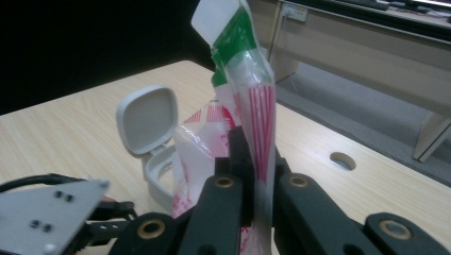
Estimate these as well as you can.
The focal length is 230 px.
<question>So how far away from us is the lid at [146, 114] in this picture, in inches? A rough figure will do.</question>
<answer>10in</answer>
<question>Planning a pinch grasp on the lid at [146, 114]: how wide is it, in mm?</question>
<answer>76mm</answer>
